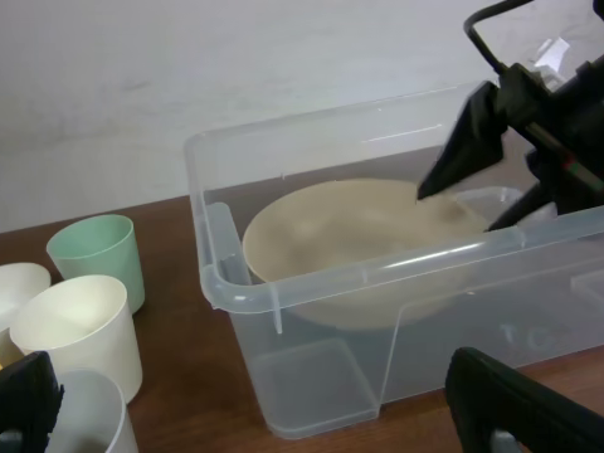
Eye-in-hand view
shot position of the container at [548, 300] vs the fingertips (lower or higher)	higher
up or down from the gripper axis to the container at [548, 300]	down
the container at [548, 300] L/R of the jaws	right
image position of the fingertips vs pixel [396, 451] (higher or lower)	higher
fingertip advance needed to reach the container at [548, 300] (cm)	13.4
